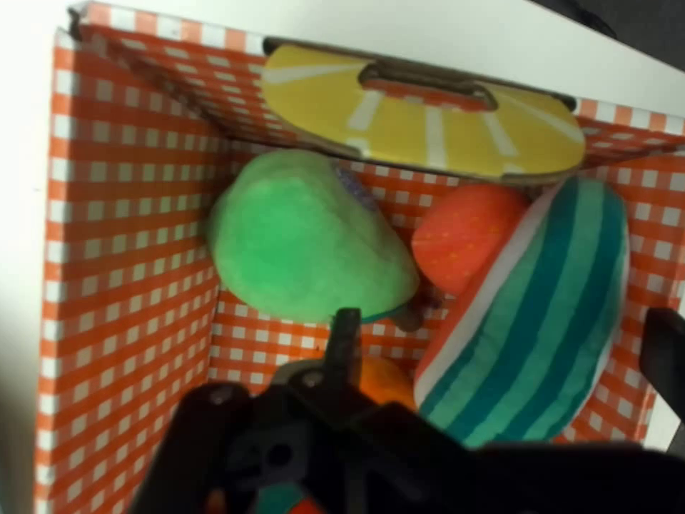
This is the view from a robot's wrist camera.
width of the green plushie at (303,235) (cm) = 7.2
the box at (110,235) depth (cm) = 15.4
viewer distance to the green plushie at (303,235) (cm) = 17.5
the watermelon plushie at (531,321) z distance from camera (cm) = 15.8
